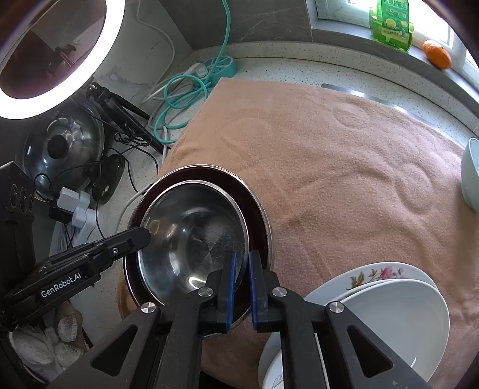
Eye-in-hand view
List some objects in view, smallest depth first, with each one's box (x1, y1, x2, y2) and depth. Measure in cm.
white floral plate: [258, 262, 437, 388]; 13.0 cm
black tripod: [86, 81, 163, 154]; 24.4 cm
teal power strip: [202, 55, 237, 88]; 32.7 cm

